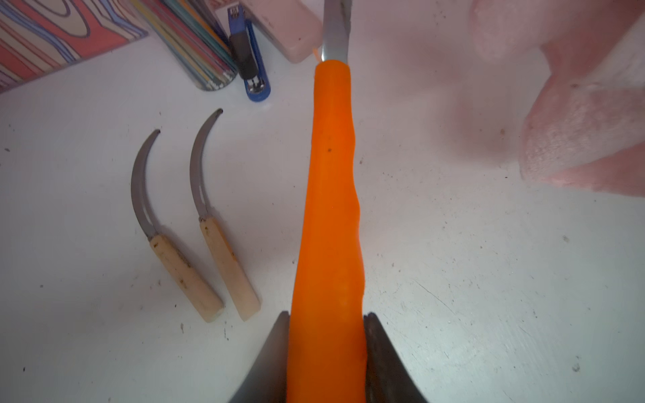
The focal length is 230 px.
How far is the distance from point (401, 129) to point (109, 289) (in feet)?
1.441

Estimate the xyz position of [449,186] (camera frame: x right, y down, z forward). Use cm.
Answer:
(15.8, -1.4, 28.2)

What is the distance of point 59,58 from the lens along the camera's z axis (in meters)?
0.421

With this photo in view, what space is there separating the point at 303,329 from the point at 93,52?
61.9 cm

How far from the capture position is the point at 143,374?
0.268 meters

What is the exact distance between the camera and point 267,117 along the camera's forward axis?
0.337m

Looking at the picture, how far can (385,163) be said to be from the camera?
0.299m

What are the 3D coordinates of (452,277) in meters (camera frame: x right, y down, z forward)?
(0.147, 0.085, 0.257)

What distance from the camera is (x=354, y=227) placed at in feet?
0.297

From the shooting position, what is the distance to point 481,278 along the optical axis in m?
0.254

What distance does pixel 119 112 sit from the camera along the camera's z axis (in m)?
0.371

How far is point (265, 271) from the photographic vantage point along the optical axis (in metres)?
0.282

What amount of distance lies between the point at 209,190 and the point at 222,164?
0.129ft

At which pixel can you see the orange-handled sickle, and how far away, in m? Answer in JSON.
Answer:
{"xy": [332, 174], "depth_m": 0.096}

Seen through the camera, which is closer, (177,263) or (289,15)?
(177,263)

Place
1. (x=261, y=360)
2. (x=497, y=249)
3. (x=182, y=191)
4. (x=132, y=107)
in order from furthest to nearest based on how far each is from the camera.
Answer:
(x=132, y=107) → (x=182, y=191) → (x=497, y=249) → (x=261, y=360)

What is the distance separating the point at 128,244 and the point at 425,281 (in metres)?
0.391

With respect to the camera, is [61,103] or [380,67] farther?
[61,103]
